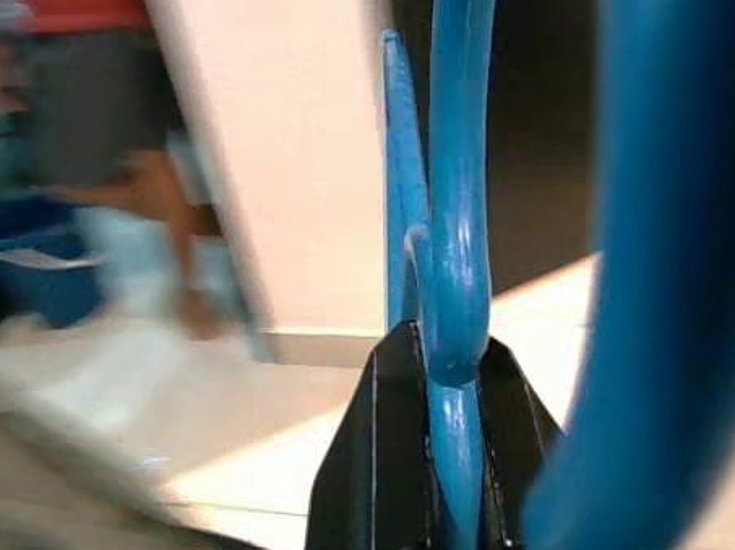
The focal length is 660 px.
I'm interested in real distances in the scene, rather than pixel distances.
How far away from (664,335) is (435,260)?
3.0 centimetres

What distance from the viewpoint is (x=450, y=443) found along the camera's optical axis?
2.90 inches

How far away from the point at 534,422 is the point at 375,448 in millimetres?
18

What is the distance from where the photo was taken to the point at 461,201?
78mm

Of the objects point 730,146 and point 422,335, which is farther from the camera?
point 422,335

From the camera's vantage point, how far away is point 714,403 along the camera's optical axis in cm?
5.5

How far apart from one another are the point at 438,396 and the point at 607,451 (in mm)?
23

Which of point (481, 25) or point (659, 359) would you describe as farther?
point (481, 25)

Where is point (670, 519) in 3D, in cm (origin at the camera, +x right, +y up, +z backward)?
(2.7, -2.2, -5.9)

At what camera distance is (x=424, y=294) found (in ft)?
0.263

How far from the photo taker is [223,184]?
103.4 cm

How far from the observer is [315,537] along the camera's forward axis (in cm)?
6.8

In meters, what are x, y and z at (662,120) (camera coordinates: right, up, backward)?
(0.024, 0.012, -0.051)

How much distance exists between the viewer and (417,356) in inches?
3.36

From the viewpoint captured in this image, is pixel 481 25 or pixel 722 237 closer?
pixel 722 237

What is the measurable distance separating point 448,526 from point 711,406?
0.030 meters

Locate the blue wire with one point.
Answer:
(455, 276)

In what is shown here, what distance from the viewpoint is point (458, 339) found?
0.077 metres
